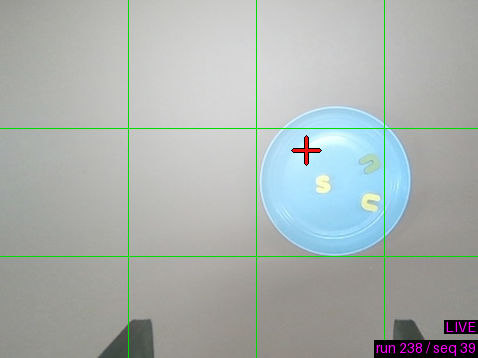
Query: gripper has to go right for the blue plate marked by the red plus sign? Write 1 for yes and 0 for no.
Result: 1
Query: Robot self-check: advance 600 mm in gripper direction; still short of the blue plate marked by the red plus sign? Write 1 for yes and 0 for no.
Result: 0
